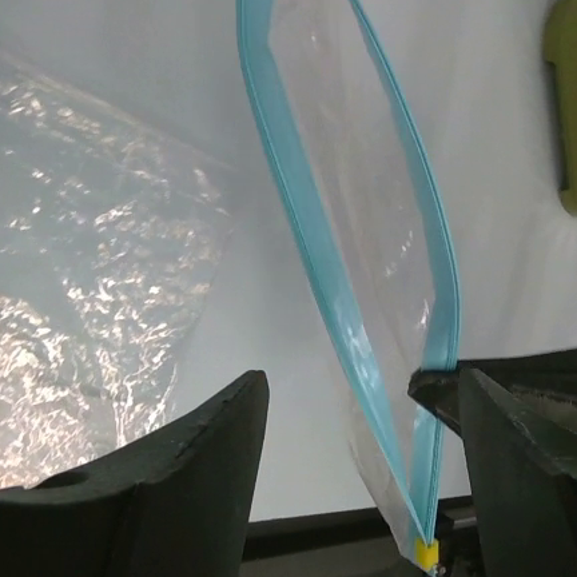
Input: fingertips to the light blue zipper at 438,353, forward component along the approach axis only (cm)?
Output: 4.3 cm
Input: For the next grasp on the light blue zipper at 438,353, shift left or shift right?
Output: right
